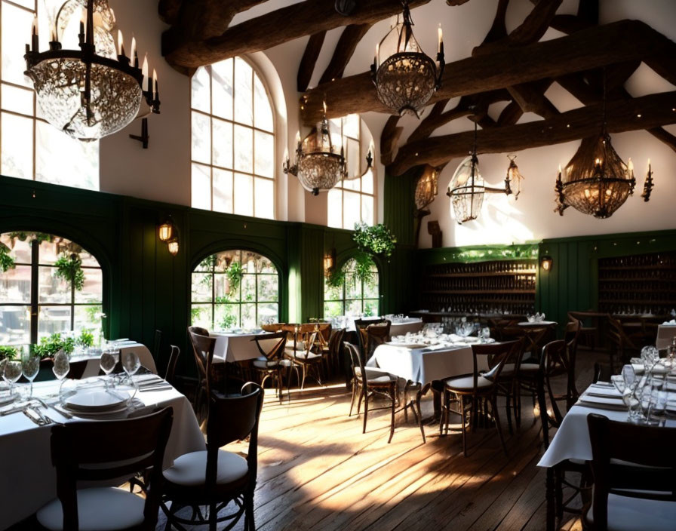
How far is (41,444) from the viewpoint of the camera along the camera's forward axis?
2223 mm

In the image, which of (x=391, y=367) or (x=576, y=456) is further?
(x=391, y=367)

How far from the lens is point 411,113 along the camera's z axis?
4105 mm

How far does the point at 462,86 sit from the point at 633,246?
5881 mm

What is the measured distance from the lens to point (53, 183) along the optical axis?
5762 mm

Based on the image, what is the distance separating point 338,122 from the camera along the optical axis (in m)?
10.4

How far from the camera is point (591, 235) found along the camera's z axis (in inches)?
432

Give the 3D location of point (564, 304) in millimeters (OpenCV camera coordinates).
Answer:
(5286, 906, 11227)

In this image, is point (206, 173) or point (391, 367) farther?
point (206, 173)

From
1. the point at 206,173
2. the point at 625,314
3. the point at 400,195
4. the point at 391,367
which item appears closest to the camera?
the point at 391,367

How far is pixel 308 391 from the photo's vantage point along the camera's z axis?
721cm

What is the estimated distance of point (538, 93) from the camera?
9070mm

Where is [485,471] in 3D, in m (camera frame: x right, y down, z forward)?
(1.23, 1.72, 4.03)

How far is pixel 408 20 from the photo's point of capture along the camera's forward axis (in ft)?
12.9

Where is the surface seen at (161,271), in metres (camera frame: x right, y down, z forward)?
(-2.51, 0.09, 6.86)

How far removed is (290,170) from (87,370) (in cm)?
327

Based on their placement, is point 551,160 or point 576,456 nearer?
point 576,456

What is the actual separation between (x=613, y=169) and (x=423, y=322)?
6.74 meters

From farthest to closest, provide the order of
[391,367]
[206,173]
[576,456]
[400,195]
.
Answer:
[400,195]
[206,173]
[391,367]
[576,456]

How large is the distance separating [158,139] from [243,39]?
185cm

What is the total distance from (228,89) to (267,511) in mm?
6997

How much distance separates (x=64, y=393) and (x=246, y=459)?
3.73 feet

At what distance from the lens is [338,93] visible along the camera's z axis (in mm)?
8297
